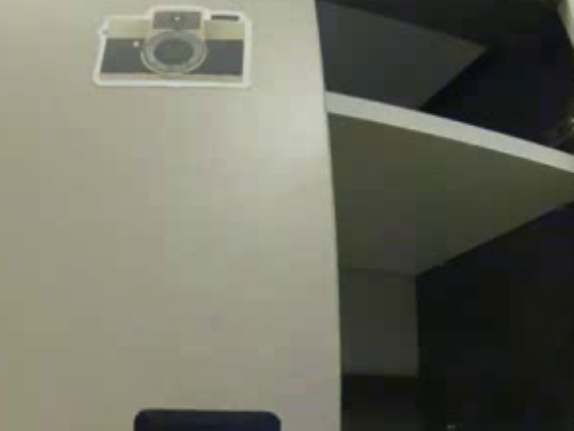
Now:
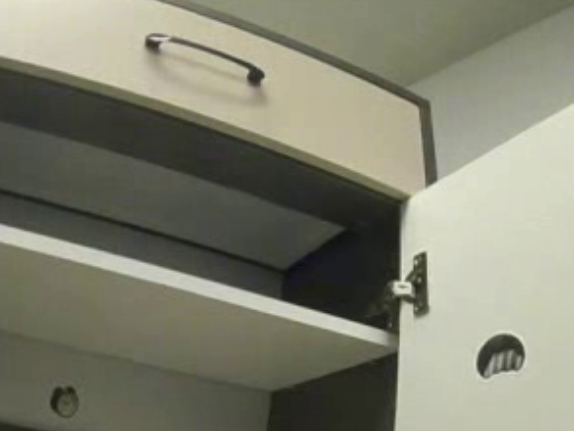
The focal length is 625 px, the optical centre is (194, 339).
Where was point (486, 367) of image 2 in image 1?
out of view
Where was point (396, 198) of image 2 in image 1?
out of view
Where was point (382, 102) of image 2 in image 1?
out of view
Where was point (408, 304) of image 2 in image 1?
out of view
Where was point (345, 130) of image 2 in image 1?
out of view
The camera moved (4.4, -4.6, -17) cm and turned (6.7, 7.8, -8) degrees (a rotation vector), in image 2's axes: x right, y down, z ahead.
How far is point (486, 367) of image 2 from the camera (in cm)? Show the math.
Same point in image 1: out of view, so can't triangulate
Depth by eye ≈ 40.7 cm
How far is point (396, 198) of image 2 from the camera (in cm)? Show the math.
Same point in image 1: out of view, so can't triangulate
Depth by eye ≈ 54.9 cm
